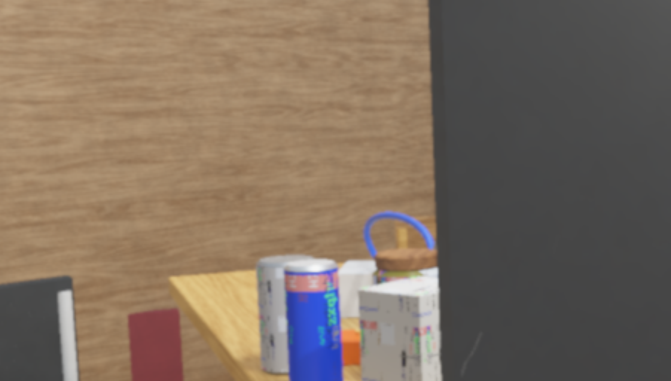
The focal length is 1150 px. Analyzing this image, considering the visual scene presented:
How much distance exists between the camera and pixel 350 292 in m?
1.529

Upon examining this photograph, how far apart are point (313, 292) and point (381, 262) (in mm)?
84

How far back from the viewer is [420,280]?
3.235 ft

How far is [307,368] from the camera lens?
42.92 inches

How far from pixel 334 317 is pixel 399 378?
0.175 m

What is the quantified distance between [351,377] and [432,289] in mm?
294

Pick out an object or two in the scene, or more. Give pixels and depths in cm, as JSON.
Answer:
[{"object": "can", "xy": [314, 331], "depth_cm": 108.7}, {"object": "box", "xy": [402, 365], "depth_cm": 92.8}]

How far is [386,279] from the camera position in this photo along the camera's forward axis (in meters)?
1.122

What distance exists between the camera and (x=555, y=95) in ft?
1.862

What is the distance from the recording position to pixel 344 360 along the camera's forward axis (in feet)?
4.105

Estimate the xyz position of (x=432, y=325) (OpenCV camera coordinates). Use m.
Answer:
(0.078, 0.109, 0.921)

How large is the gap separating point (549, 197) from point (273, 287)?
26.41 inches

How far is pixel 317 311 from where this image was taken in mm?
1086

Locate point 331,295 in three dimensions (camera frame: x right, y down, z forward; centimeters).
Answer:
(-0.4, 10.0, 109.1)

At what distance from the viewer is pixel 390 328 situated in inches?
36.77
